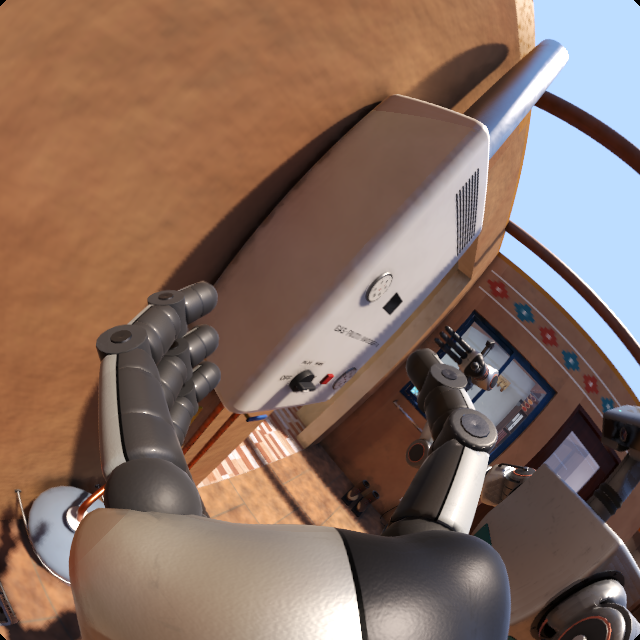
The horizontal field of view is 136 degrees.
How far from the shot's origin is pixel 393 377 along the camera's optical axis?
233.4cm

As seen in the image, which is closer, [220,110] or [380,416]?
[220,110]

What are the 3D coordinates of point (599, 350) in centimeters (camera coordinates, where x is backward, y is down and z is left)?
(-145.8, 27.0, -247.3)

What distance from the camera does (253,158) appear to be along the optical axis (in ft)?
1.047

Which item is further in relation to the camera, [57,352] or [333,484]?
[333,484]

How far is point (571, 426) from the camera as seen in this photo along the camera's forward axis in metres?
1.532

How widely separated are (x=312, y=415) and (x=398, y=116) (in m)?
2.633

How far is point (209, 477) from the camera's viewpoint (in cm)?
133.0

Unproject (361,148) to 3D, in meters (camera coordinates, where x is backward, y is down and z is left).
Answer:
(-0.337, -0.250, -0.061)

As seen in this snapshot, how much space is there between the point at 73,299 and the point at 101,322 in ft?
0.213

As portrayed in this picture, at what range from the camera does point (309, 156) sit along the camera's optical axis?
1.217 ft

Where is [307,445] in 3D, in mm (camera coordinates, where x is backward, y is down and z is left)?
(-2264, 1135, 113)

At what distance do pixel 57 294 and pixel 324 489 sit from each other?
227.6 centimetres

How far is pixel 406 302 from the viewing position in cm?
49.2

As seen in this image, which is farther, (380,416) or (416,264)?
(380,416)

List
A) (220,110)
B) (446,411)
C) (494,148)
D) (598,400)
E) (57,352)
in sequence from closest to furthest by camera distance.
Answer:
1. (446,411)
2. (220,110)
3. (57,352)
4. (494,148)
5. (598,400)

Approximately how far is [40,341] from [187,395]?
1.253 feet

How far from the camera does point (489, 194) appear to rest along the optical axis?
971 mm

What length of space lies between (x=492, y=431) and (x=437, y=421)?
0.90 inches

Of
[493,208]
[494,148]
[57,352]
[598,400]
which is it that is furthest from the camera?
[598,400]

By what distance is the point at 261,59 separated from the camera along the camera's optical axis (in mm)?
213

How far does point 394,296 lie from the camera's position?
0.428 m

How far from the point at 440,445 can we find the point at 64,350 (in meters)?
0.494
